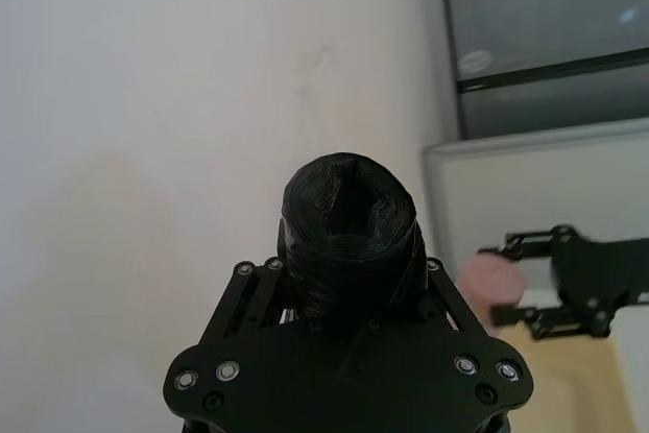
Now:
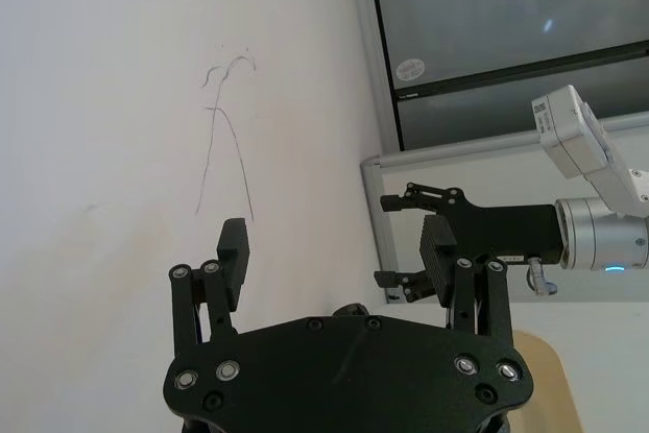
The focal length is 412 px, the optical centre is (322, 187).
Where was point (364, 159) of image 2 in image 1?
[426, 146]
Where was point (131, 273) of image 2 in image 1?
[239, 222]
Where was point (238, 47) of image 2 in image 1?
[321, 40]
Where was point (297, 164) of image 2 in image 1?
[365, 146]
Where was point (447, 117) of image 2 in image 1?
[511, 109]
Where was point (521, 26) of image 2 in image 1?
[596, 17]
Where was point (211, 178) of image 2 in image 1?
[296, 153]
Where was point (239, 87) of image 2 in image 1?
[320, 75]
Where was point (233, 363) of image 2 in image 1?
on the gripper
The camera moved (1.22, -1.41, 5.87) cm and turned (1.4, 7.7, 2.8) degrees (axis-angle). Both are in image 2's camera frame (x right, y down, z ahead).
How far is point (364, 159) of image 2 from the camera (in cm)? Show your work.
Same point in image 1: (426, 146)
Lens distortion: small
With the camera's turn undone = (426, 146) rotated by (-1.4, -7.7, -2.8) degrees = (367, 153)
Disparity in y = 153 - 159 = -6 px, too small to triangulate
Depth by eye ~ 90.8 cm
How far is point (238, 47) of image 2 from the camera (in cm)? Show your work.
Same point in image 1: (321, 40)
Lens distortion: small
With the camera's turn undone = (321, 40) rotated by (-1.4, -7.7, -2.8) degrees = (259, 51)
Disparity in x = 259 - 238 = 21 px
Pixels from centre = 259 - 322 = -63 px
Depth = (focal length * move right - pixels from centre * move ahead) / disparity = (412 * 1.22 - (-63) * 5.87) / 21 = (502.64 - (-369.81)) / 21 = 872.45 / 21 = 41.5 cm
